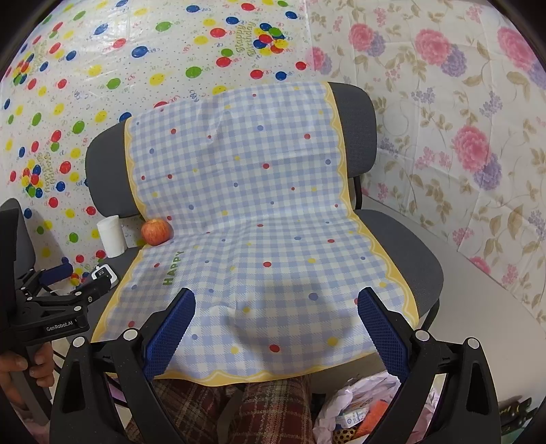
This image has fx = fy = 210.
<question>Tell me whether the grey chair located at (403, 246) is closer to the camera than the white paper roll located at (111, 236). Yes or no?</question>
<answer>yes</answer>
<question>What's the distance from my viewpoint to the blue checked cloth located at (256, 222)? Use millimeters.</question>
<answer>529</answer>
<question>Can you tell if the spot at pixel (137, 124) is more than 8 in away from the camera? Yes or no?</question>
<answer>yes</answer>
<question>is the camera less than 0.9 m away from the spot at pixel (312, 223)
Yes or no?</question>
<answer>yes</answer>
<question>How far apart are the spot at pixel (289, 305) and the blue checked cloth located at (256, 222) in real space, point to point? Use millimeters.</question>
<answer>270</answer>
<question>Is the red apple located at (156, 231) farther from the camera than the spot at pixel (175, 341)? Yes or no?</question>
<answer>yes</answer>
